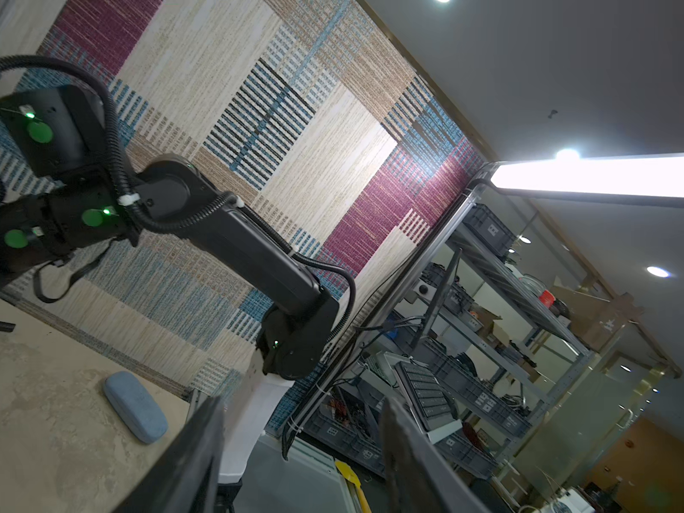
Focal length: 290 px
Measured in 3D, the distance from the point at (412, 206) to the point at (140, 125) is 66.6cm.
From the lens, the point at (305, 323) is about 37.4cm away.
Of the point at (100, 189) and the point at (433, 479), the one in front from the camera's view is the point at (433, 479).
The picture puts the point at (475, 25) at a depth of 181.5cm.
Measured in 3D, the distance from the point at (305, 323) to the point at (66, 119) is 30.9cm.
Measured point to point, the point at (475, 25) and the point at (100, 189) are 224.7cm apart.
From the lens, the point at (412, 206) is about 79.1cm away.
